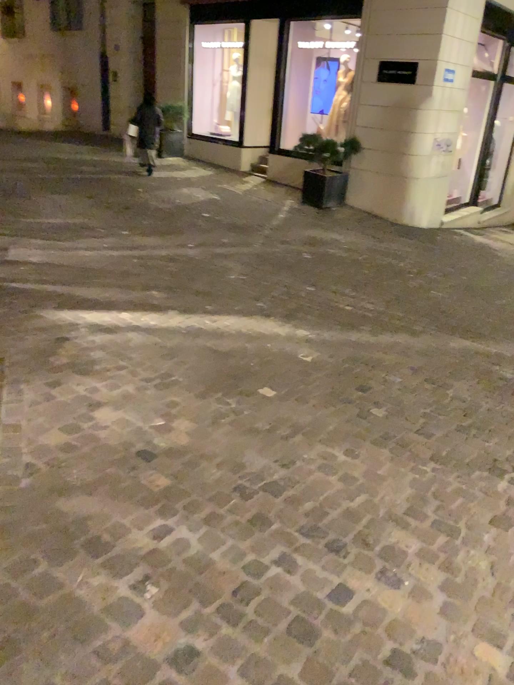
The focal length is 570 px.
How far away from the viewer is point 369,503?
2.29 m

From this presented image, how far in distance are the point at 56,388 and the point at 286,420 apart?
1.17 m

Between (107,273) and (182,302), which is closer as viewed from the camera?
(182,302)

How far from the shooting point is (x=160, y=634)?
1.56 meters

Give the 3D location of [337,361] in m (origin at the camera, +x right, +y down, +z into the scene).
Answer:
(0.54, 0.17, 3.77)

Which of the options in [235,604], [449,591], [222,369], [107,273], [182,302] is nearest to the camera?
[235,604]

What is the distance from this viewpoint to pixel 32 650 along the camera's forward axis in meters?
1.47

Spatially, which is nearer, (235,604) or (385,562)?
(235,604)

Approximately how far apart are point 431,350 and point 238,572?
2.83 metres

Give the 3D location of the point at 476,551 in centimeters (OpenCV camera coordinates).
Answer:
(81, 80, 210)

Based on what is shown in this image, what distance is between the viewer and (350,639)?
164 cm

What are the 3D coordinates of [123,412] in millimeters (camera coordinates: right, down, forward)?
(-637, 370, 2732)

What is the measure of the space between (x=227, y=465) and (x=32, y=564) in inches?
35.2

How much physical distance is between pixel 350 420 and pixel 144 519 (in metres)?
1.34

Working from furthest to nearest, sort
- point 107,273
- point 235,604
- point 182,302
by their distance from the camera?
point 107,273 > point 182,302 > point 235,604

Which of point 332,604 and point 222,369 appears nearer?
point 332,604

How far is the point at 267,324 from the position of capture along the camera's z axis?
425 cm

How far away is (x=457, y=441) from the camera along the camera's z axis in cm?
294

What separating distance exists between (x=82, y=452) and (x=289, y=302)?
2.77 meters

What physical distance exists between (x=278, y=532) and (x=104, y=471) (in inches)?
28.9

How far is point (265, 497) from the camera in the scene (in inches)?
88.0

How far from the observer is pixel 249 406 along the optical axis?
9.75ft

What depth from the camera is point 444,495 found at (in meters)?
2.43
